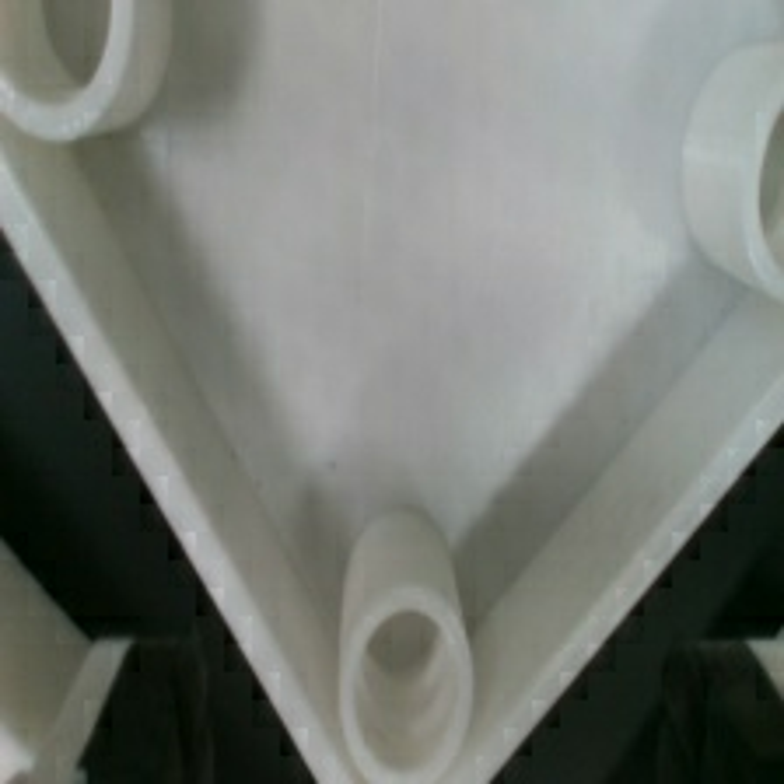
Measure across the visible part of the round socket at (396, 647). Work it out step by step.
Real size ≈ 3.3 cm
Edges: (341, 647), (467, 647)
Size in the image = 467 − 341 = 126 px
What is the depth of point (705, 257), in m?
0.153
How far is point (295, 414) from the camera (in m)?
0.150
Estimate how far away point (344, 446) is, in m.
0.153
